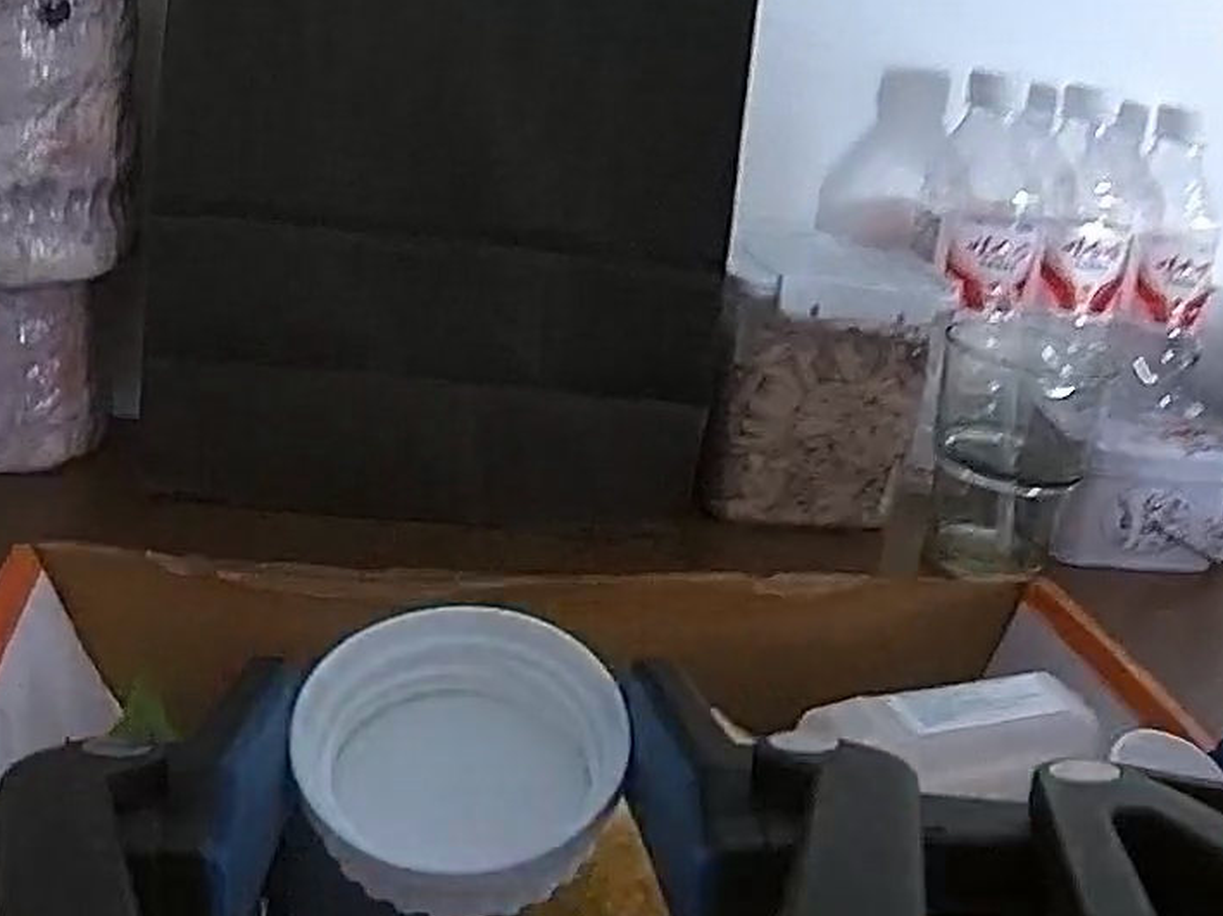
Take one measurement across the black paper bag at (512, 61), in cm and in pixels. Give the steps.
Real size ≈ 25.0 cm
Edges: (168, 24), (744, 87)
Apparent size = sqrt((744 - 168)^2 + (87 - 24)^2) = 579 px
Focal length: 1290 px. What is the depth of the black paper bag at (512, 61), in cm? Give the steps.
Depth = focal length * real size / apparent size = 1290 * 25.0 / 579 = 55.7 cm
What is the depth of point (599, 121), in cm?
54.7
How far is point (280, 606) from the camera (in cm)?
38.4
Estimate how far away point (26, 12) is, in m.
0.52
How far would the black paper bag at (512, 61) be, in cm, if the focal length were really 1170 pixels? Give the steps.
Depth = focal length * real size / apparent size = 1170 * 25.0 / 579 = 50.5 cm
